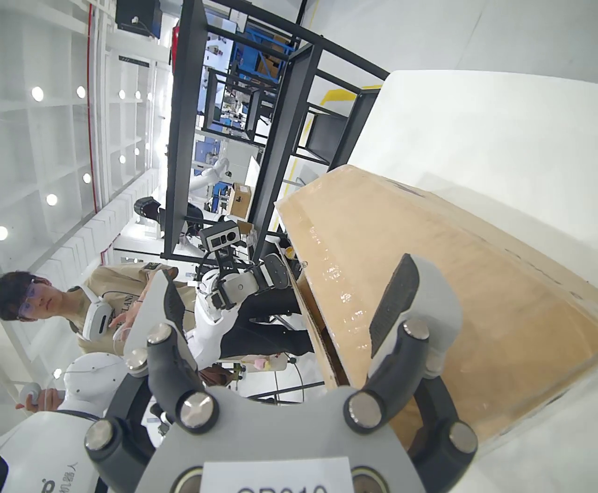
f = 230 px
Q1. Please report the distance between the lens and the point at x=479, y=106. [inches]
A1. around 11.9in

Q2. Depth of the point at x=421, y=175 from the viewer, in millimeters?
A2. around 390mm

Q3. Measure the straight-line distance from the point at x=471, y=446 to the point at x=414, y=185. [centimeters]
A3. around 41.3cm

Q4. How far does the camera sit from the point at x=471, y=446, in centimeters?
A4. around 6.1cm

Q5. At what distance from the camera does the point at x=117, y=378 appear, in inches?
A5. around 19.2in

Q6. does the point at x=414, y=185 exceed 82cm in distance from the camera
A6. no

